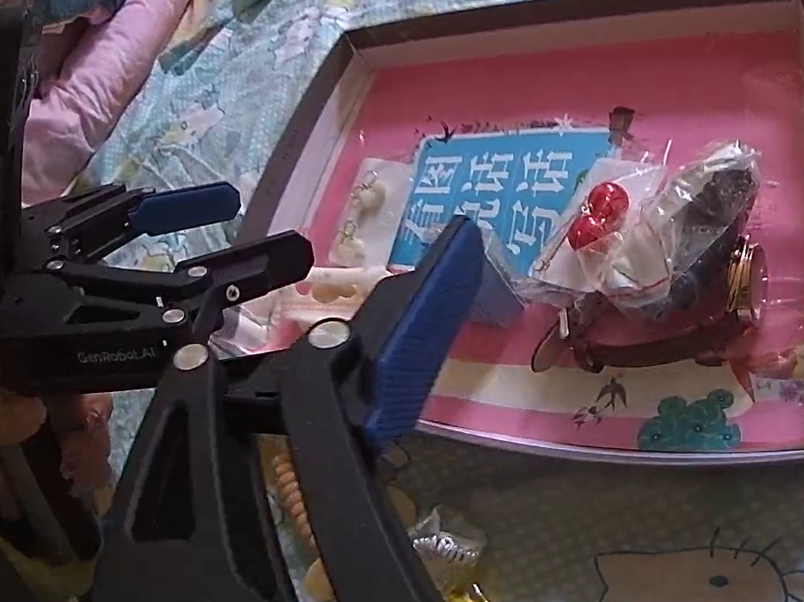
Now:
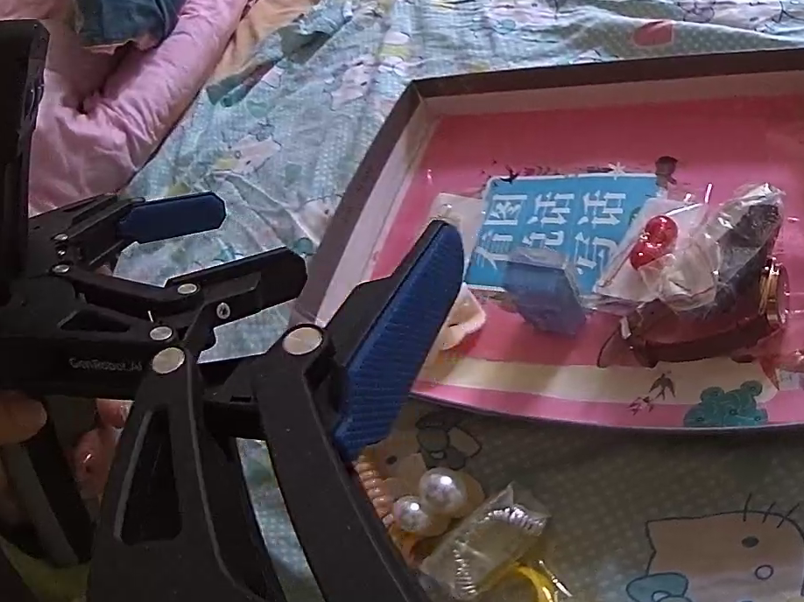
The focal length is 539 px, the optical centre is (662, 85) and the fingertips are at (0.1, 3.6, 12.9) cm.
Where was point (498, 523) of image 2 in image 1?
[425, 552]
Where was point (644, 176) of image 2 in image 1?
[595, 131]
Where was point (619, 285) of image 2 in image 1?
[558, 270]
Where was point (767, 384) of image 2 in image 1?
[740, 393]
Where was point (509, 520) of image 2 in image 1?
[436, 549]
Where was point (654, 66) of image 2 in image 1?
[610, 0]
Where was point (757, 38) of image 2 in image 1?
out of view
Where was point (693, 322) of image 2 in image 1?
[643, 321]
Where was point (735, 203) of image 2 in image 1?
[697, 168]
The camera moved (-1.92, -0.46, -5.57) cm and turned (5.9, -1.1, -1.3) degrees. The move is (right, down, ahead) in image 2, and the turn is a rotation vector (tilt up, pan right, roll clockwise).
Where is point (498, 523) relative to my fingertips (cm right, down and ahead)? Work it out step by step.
Match in image 1: (425, 552)
Lens distortion: too large to triangulate
Depth by eye ≈ 16.8 cm
Right of the camera ≈ -7.2 cm
Down from the camera ≈ 19.1 cm
Offset = (right, down, depth) - fingertips = (-7.2, 19.1, 16.8) - (0.1, 3.6, 12.9) = (-7.3, 15.5, 3.9) cm
Between the fingers? no
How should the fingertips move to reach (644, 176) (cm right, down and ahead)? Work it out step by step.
Match in image 1: (595, 131)
Lens distortion: small
Corrected for the turn = (595, 131) rotated by (-5.9, 1.1, 1.3) degrees = (603, 186)
Disparity in x = 603 - 644 = -41 px
Pixels from centre = 603 - 662 = -59 px
Depth = (focal length × move right - pixels from centre × move ahead) / disparity = (539 × (-1.92) - (-59) × (-5.57)) / (-41) = (-1034.88 - 328.63) / (-41) = -1363.51 / (-41) = 33.3 cm
Right of the camera = (x - centre x) × depth / focal length = (644 - 662) × 33.3 / 539 = -1.1 cm
Down from the camera = (y - centre y) × depth / focal length = (176 - 85) × 33.3 / 539 = 5.6 cm
Offset = (right, down, depth) - fingertips = (-1.1, 5.6, 33.3) - (0.1, 3.6, 12.9) = (-1.2, 2.0, 20.4) cm
Between the fingers? no
